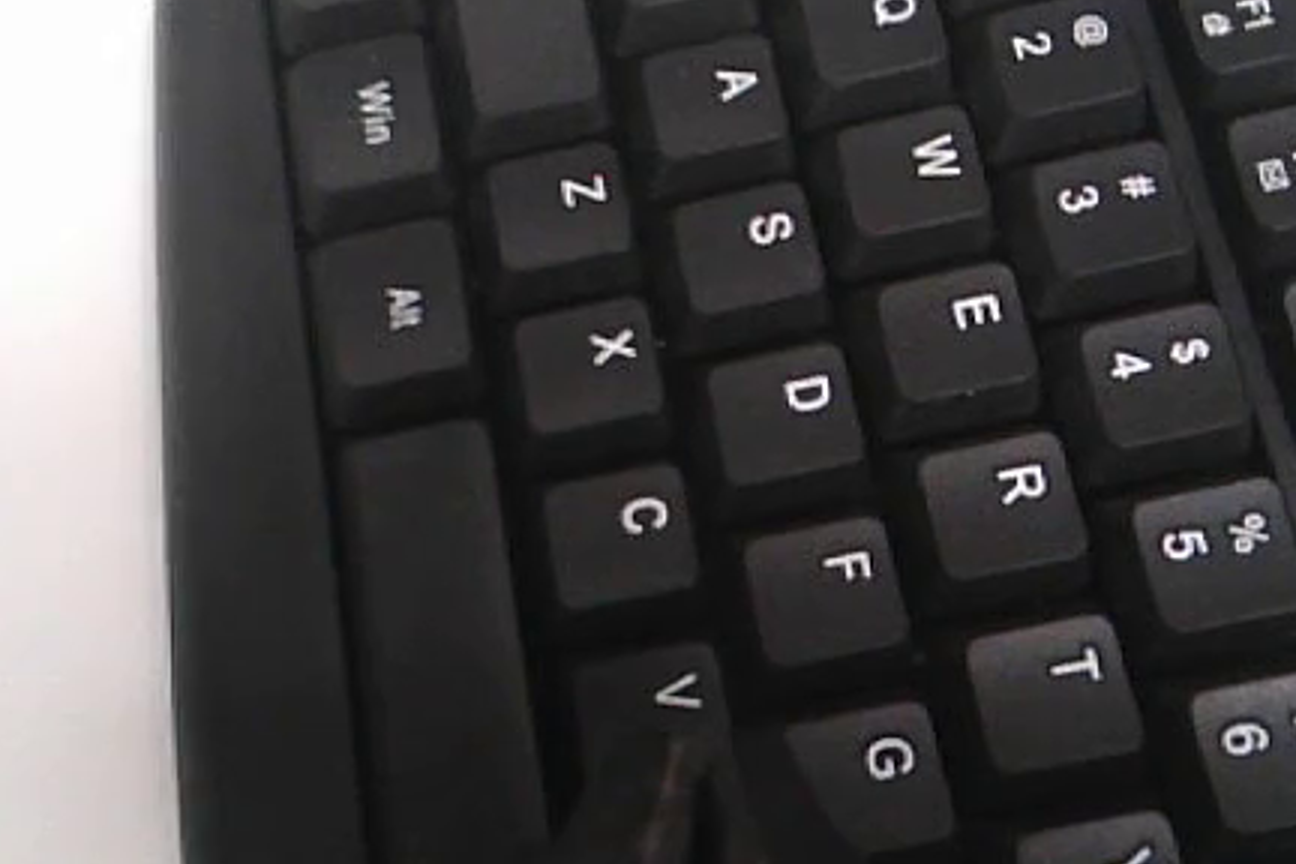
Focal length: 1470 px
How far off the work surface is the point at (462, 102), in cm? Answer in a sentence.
Measured up from the work surface, the point at (462, 102) is at 1.7 centimetres.
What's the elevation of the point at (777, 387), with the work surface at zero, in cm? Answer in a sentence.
Measured up from the work surface, the point at (777, 387) is at 1.9 centimetres.
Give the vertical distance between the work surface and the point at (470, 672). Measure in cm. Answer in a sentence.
Relative to the work surface, the height of the point at (470, 672) is 1.7 centimetres.
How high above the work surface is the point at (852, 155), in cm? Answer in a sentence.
Measured up from the work surface, the point at (852, 155) is at 2.0 centimetres.
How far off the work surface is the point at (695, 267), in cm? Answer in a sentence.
The point at (695, 267) is 1.9 centimetres above the work surface.
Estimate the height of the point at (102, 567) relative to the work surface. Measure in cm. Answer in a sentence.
Measured up from the work surface, the point at (102, 567) is at 0.0 centimetres.
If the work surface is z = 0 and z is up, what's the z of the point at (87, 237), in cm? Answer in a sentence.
The point at (87, 237) is 0.0 centimetres above the work surface.
